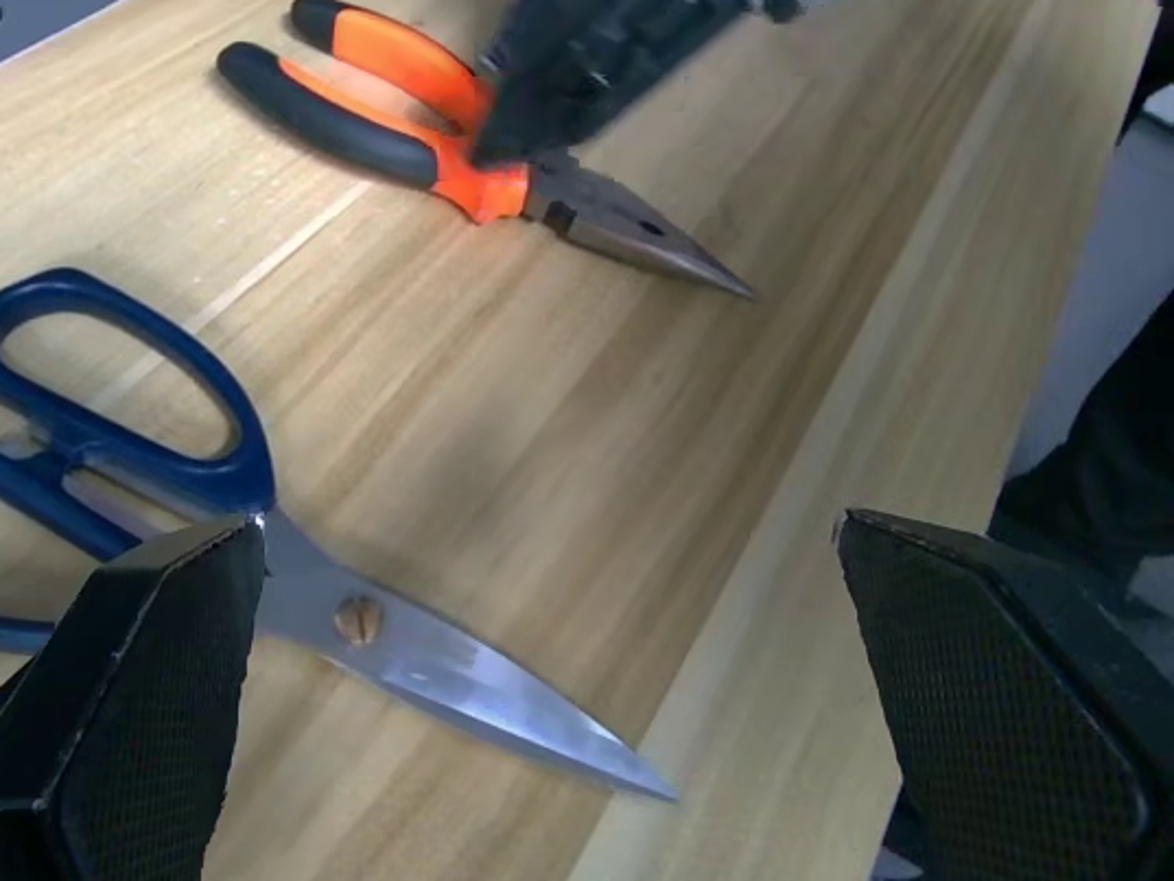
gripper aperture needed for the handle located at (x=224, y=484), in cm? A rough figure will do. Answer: 4 cm
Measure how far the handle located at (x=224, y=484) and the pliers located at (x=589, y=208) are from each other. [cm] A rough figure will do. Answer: 13 cm
